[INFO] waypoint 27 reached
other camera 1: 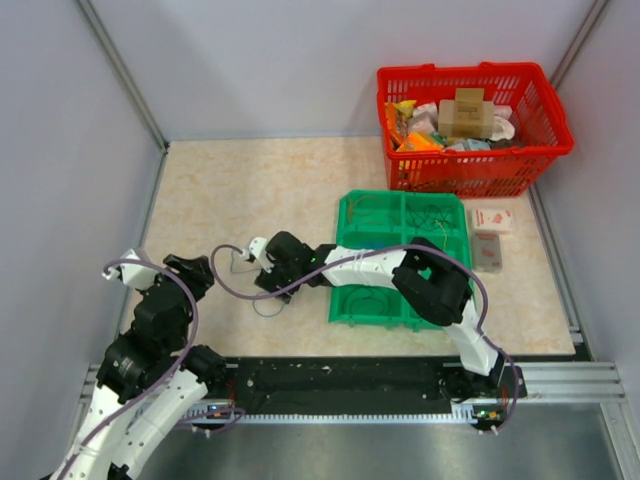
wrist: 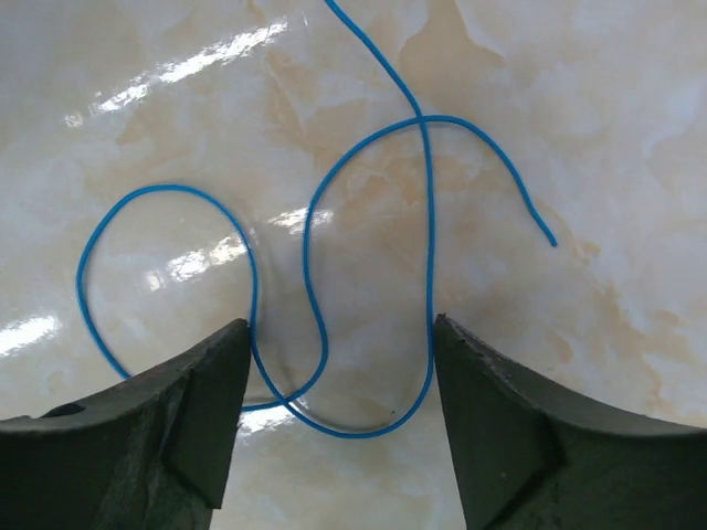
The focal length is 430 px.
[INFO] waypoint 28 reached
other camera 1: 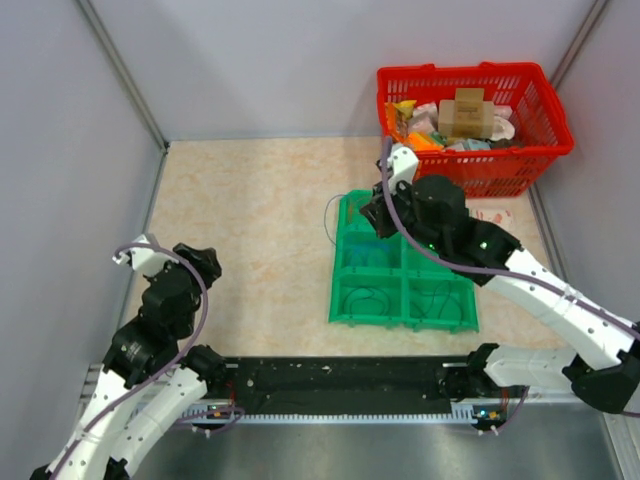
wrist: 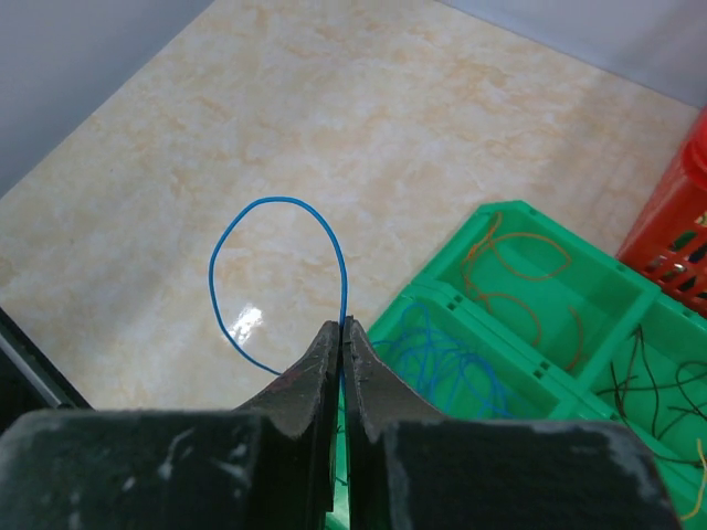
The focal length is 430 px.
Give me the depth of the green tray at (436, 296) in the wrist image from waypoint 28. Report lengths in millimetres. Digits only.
389

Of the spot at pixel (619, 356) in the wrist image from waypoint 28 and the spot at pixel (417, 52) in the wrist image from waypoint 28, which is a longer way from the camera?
spot at pixel (417, 52) in the wrist image from waypoint 28

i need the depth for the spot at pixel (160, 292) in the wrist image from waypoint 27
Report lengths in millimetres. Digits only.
149

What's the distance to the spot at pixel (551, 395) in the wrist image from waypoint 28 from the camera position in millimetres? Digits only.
346

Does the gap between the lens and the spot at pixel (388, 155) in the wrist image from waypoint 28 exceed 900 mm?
No.

